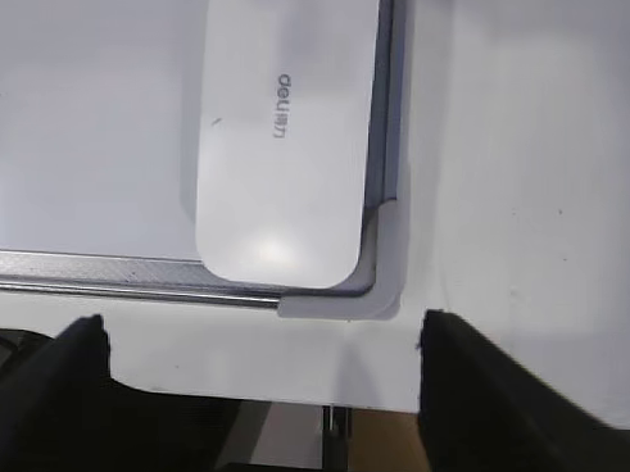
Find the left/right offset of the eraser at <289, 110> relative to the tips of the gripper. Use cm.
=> 1.2 cm to the right
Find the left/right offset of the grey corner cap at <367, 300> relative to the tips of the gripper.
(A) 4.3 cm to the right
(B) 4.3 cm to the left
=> (A) 4.3 cm to the right
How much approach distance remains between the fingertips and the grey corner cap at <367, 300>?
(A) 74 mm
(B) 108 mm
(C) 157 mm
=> (B) 108 mm
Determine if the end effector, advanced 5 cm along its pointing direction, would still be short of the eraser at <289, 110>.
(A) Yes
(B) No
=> (A) Yes
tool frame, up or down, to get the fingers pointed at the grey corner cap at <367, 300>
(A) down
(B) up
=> (A) down
